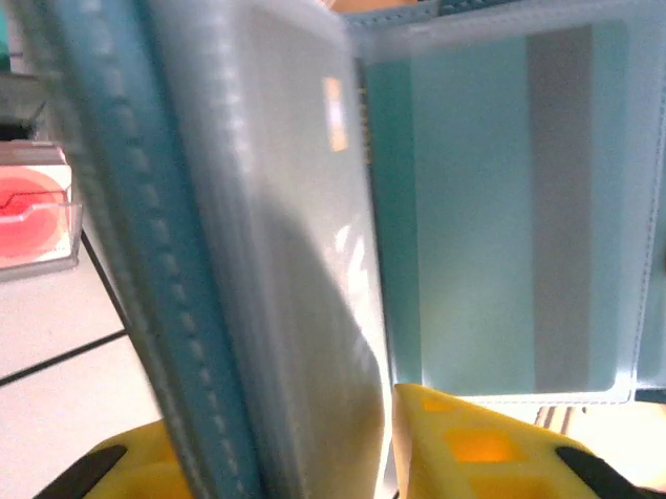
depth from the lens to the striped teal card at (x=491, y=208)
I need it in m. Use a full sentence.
The striped teal card at (x=491, y=208) has a depth from the camera of 0.099 metres.
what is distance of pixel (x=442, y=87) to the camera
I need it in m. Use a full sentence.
Pixel (x=442, y=87) is at a depth of 0.093 metres.
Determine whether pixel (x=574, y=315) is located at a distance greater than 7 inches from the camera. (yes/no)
no
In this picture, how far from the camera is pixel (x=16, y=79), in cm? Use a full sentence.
Measured from the camera, pixel (x=16, y=79) is 20.4 centimetres away.
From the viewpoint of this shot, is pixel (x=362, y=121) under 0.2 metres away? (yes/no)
yes
